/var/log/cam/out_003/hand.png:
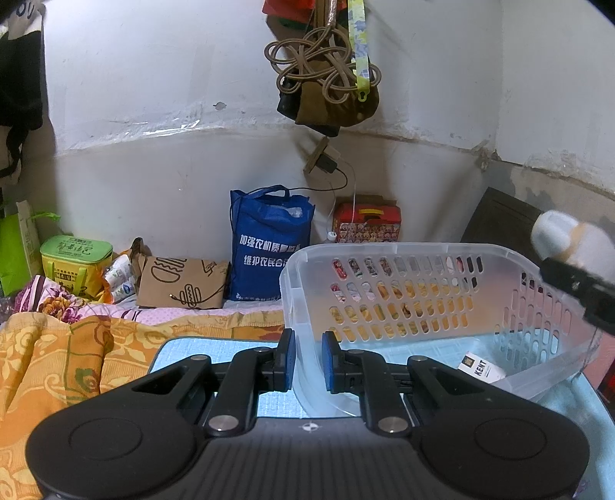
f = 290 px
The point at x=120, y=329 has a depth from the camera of 62.3 cm.
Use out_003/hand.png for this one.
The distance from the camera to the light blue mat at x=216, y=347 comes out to 30.8 cm.
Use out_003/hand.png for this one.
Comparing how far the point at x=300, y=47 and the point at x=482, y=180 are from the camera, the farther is the point at x=482, y=180.
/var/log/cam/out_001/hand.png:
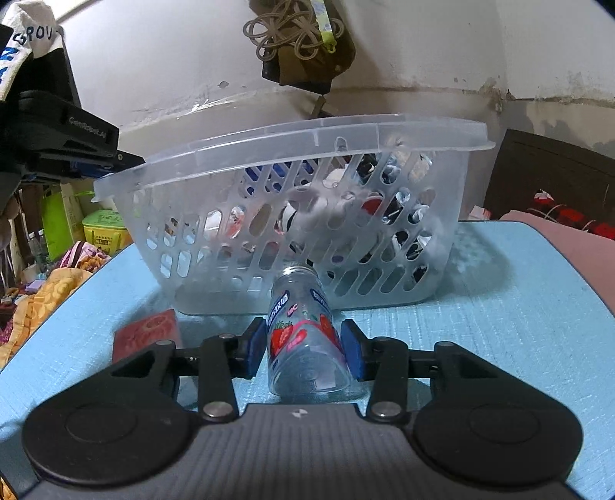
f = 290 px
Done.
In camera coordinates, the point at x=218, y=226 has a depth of 17.3 cm.
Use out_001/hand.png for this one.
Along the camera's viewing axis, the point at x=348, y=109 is 89.9 cm out.
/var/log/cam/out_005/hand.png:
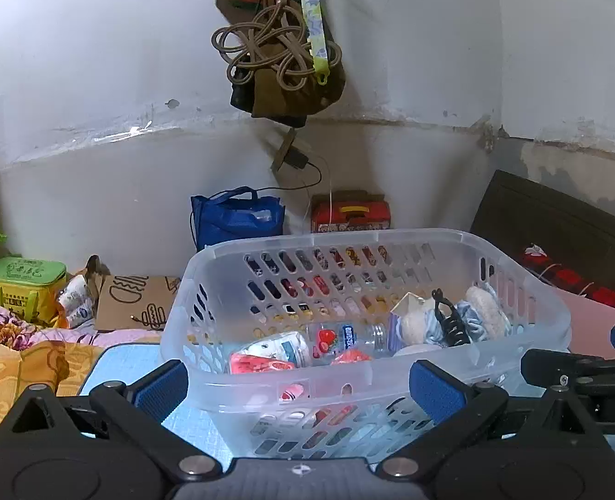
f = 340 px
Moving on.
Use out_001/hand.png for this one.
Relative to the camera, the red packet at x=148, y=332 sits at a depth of 16.1 cm.
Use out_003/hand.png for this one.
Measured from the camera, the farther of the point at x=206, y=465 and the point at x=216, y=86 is the point at x=216, y=86.
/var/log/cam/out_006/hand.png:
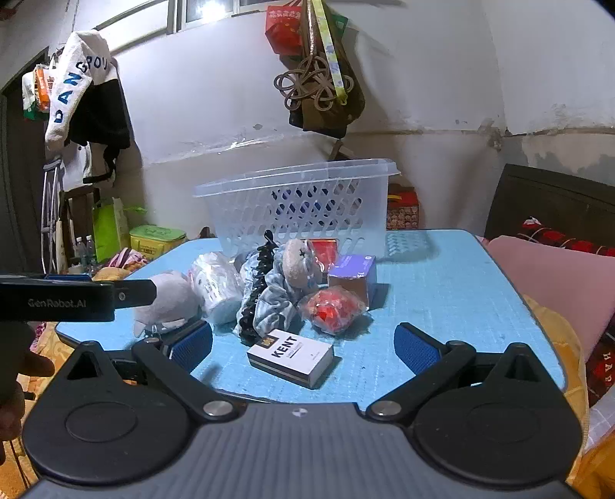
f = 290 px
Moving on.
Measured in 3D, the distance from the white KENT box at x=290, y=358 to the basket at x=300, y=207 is 19.7 cm.
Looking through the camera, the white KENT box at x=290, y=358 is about 18.5 cm away.
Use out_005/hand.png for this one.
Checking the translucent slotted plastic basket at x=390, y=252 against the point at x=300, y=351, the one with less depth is the point at x=300, y=351.
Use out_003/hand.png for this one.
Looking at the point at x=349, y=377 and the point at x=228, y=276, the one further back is the point at x=228, y=276.
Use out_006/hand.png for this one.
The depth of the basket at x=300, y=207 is 33.5 cm.
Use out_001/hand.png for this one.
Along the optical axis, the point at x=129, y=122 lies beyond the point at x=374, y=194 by 69.5 cm.
